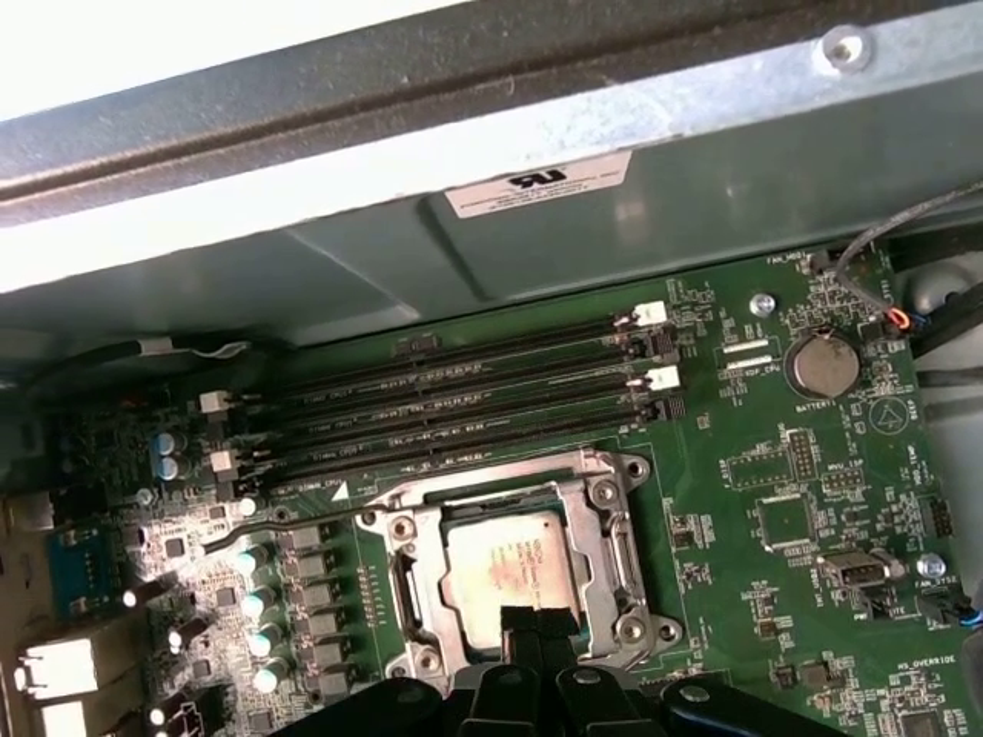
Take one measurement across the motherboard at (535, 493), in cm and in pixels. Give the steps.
Real size ≈ 29.8 cm
Endpoints: (59, 493), (942, 493)
Size in the image = 942 - 59 = 883 px
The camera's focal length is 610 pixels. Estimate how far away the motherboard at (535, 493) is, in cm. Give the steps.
Depth = focal length · real size / size in the image = 610 · 29.8 / 883 = 20.6 cm
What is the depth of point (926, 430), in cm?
19.8
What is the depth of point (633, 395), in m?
0.204
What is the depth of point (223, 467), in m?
0.202
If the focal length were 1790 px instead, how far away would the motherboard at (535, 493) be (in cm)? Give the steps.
Depth = focal length · real size / size in the image = 1790 · 29.8 / 883 = 60.4 cm
